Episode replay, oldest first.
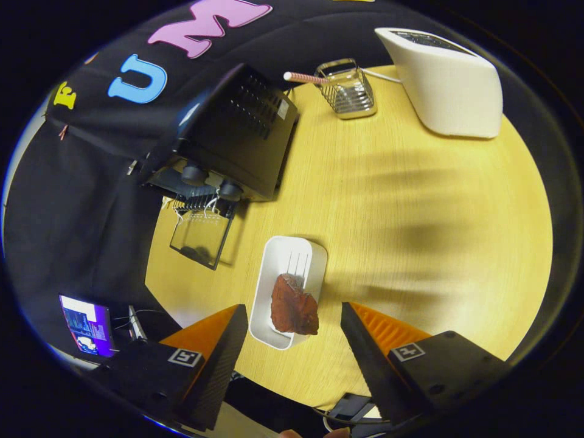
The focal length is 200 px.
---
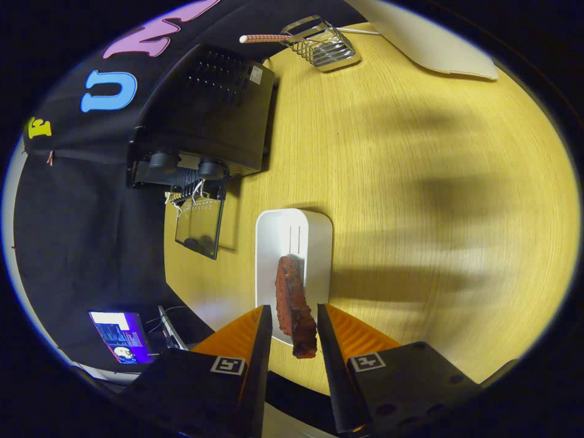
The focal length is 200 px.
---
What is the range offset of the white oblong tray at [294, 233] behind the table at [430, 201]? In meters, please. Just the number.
0.093
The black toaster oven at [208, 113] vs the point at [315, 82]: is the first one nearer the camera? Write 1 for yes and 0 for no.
1
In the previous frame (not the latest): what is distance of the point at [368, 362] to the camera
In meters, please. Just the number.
0.066
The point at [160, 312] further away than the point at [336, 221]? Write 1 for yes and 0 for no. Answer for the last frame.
1
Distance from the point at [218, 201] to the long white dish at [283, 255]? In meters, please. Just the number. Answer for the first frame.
0.160
